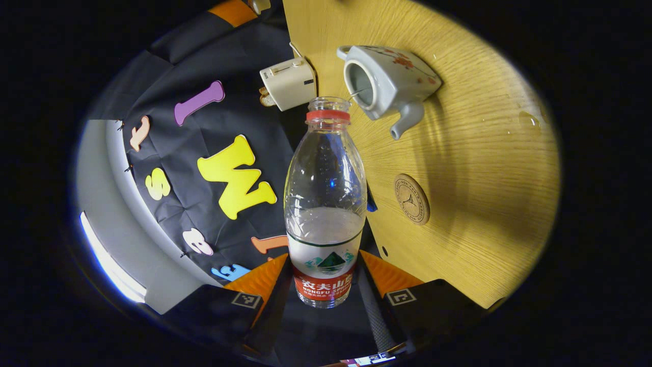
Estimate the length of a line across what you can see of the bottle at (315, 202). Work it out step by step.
True size ≈ 5.1 cm
Edge pixels: (284, 202), (366, 202)
Size in pixels = 366 - 284 = 82 px
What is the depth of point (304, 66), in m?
0.290
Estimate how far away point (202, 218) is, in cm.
60.2
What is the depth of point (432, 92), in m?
0.076
